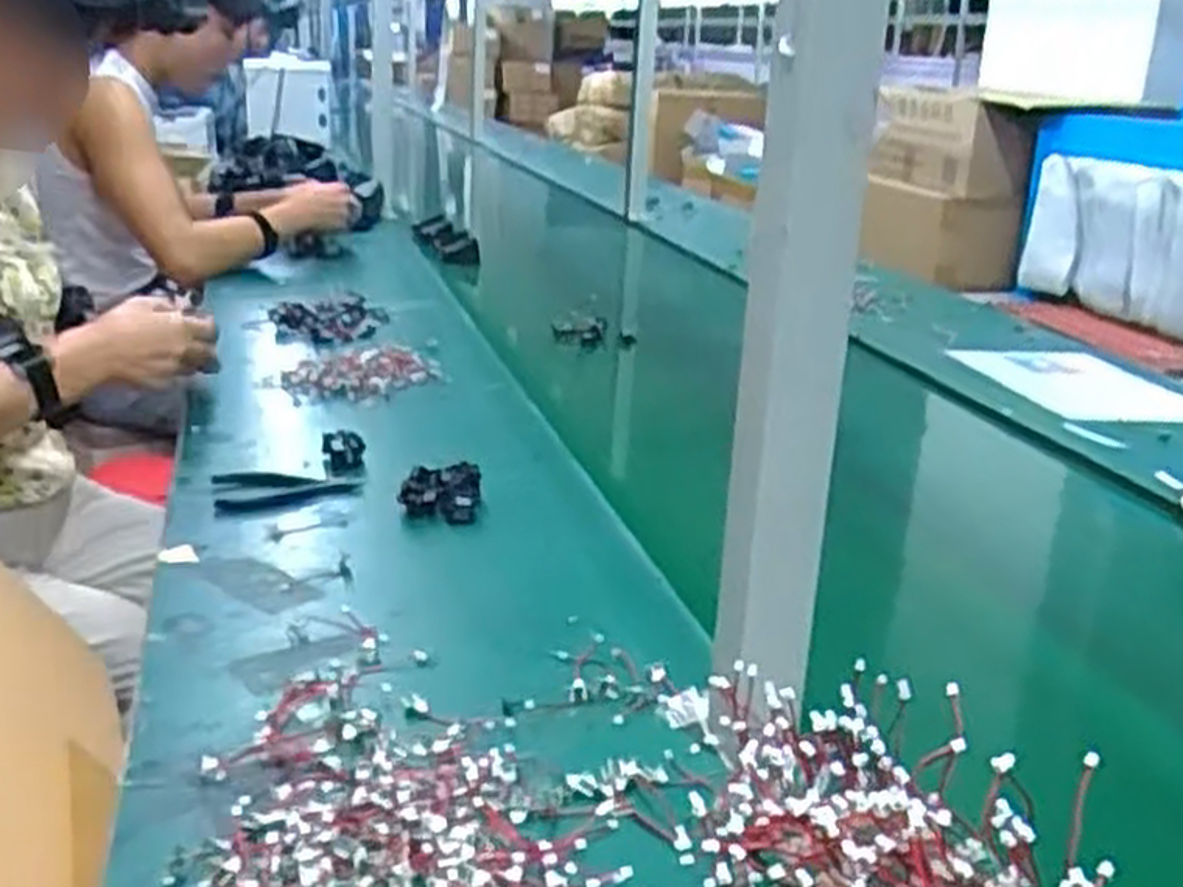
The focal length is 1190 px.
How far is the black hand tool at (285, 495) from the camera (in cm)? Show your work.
Edge pixels: (213, 486), (362, 486)
Actual span parallel to the image plane ≈ 12.1 cm
Span in the image = 362 - 213 = 149 px
Depth = focal length * actual span / span in the image = 1190 * 12.1 / 149 = 96.6 cm
